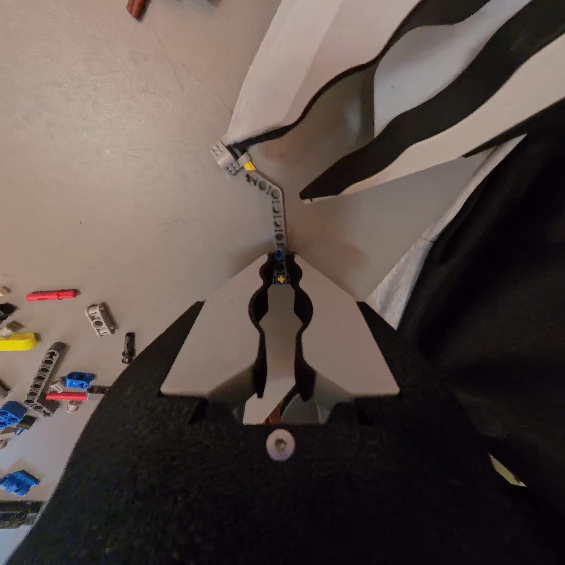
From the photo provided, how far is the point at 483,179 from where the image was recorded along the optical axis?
0.22 meters

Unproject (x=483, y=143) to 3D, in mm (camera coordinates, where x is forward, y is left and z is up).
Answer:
(88, -74, 51)

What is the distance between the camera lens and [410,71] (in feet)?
0.31

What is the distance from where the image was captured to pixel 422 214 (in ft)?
0.60

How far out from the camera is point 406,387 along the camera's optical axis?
0.215 ft

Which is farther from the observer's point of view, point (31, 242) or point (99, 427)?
point (31, 242)

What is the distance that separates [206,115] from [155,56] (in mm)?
29

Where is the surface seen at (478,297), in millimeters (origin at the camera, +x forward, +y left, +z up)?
(207, -171, -13)

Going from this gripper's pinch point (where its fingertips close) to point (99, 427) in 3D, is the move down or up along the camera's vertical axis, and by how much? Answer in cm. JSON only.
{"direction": "down", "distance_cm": 4.9}

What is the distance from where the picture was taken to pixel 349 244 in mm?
179

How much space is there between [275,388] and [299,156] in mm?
203

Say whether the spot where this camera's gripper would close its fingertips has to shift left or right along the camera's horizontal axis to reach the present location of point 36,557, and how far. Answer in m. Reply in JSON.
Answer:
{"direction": "left", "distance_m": 0.041}

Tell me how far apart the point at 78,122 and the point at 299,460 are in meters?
0.17

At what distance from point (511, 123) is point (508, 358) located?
0.626ft

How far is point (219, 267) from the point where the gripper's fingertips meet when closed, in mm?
45

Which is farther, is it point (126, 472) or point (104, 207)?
point (104, 207)

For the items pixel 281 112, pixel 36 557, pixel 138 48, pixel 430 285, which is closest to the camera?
pixel 36 557

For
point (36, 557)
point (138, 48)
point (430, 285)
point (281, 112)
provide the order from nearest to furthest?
point (36, 557), point (281, 112), point (138, 48), point (430, 285)

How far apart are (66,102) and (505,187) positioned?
310mm

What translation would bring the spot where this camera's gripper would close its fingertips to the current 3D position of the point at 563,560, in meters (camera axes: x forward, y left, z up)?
(0.013, -0.196, -0.209)

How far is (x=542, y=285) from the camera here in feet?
0.58

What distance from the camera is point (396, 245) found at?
0.622ft

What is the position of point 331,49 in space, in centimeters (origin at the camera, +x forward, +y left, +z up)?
(5.7, -1.2, 5.6)

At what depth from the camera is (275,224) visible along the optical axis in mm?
154

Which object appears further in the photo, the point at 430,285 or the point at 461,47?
the point at 430,285

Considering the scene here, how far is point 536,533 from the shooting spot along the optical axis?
18.0 cm

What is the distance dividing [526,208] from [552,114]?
0.511 ft
